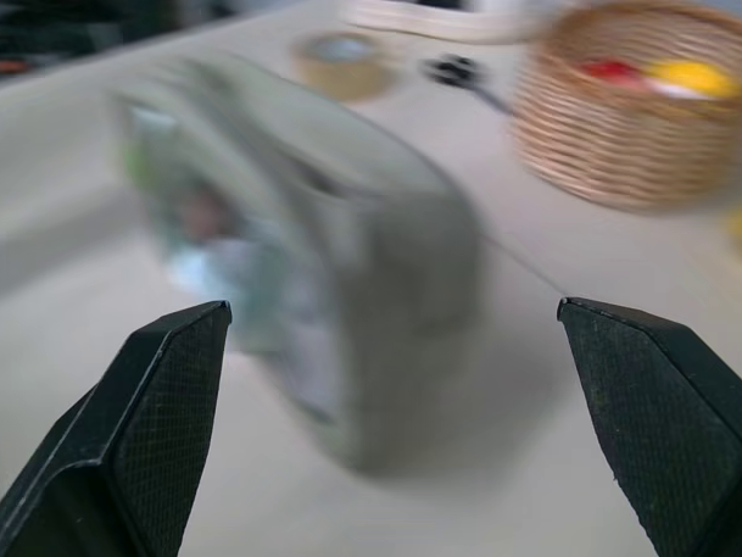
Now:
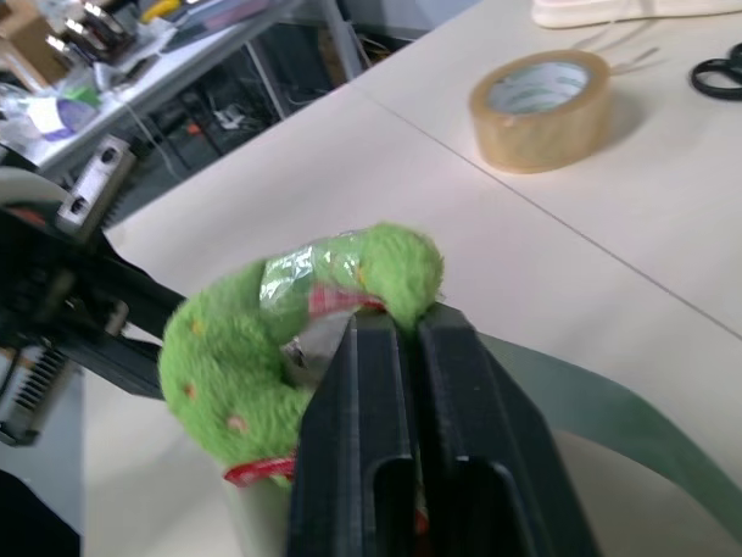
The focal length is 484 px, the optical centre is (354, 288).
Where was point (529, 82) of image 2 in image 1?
[337, 47]
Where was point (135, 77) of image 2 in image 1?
out of view
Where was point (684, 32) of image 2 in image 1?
[433, 47]
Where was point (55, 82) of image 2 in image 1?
out of view
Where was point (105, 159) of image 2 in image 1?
out of view
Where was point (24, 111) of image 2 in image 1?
out of view
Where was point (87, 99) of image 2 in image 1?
out of view
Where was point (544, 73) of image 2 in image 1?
[347, 44]
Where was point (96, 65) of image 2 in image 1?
out of view
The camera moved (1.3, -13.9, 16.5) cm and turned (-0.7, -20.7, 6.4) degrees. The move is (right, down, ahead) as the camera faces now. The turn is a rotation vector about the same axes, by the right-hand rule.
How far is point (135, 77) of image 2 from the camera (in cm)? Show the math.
In image 1: out of view, so can't triangulate
Depth by eye ≈ 114.3 cm
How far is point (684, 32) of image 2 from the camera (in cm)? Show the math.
In image 1: (433, 47)
Lens distortion: small
With the camera's turn undone = (433, 47) rotated by (0.7, 20.7, -6.4) degrees = (600, -11)
Shift in x = 600 − 684 = -84 px
Pixels from centre = 600 − 354 = 246 px
Depth = (focal length × move right − pixels from centre × move ahead) / shift = (484 × 1.3 − 246 × 16.5) / (-84) = (629.2 − 4059) / (-84) = -3429.8 / (-84) = 40.8 cm
